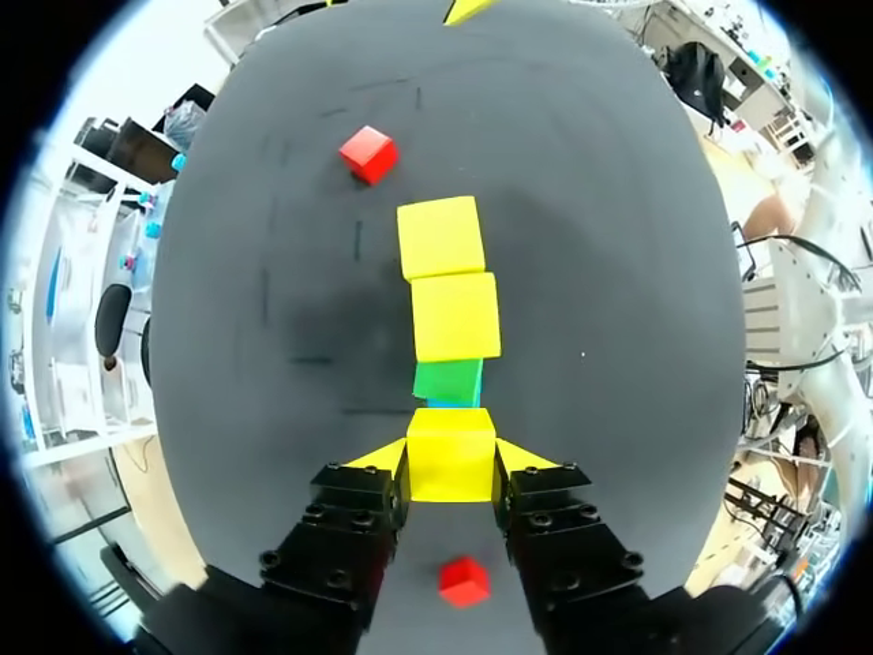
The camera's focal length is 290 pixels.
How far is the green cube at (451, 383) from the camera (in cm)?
13.4
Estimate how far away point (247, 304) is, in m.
0.197
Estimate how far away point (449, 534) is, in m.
0.186
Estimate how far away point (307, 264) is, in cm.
19.6
